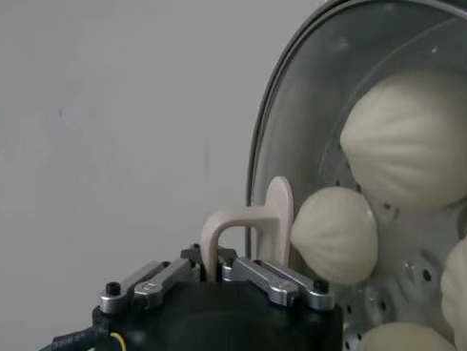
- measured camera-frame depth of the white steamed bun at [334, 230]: 235 mm.
